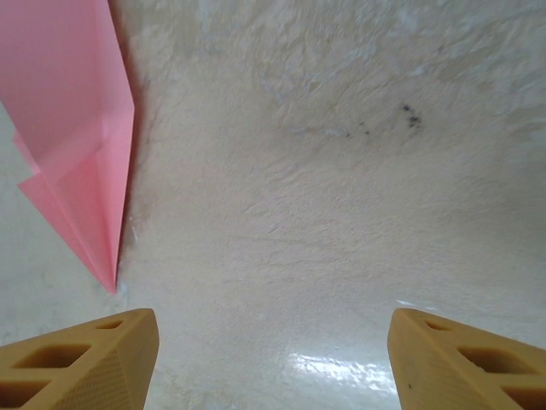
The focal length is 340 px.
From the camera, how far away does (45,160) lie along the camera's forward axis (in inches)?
8.35

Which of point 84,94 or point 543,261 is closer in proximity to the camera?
point 543,261

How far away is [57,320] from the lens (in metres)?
0.303

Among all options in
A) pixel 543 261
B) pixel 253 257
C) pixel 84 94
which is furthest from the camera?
pixel 84 94

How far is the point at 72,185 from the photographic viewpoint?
8.80 inches

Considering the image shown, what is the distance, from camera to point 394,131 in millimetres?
128

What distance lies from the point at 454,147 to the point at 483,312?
59 millimetres

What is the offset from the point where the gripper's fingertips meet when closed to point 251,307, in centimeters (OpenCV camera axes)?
(-1.1, 2.1, 8.2)

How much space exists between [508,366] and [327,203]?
88 mm

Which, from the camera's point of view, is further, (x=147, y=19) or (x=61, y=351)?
(x=147, y=19)

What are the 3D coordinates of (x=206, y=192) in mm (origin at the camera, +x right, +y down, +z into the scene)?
(-36, -6, 185)

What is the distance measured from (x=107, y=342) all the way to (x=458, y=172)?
118 millimetres

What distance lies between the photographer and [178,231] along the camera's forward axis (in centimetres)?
20.1

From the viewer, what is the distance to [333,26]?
0.448 feet

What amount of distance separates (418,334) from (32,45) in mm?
253

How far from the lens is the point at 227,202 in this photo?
17.7 cm

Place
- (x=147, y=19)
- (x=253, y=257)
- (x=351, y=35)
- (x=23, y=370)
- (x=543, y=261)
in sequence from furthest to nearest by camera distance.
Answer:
(x=147, y=19)
(x=253, y=257)
(x=351, y=35)
(x=543, y=261)
(x=23, y=370)

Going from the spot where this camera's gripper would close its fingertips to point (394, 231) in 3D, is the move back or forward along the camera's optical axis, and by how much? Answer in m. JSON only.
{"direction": "forward", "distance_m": 0.038}

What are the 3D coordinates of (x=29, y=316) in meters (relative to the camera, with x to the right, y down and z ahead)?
(-0.245, 0.115, 0.337)

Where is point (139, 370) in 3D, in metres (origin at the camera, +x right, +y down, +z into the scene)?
(-0.033, 0.042, 0.084)

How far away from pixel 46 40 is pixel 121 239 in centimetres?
13.4

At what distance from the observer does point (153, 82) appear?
20.0cm

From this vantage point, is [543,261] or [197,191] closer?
[543,261]

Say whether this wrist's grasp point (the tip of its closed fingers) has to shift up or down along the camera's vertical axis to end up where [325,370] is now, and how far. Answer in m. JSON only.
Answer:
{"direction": "down", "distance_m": 0.044}

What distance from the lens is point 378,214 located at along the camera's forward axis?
135 millimetres

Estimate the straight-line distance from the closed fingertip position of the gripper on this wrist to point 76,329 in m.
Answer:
0.049
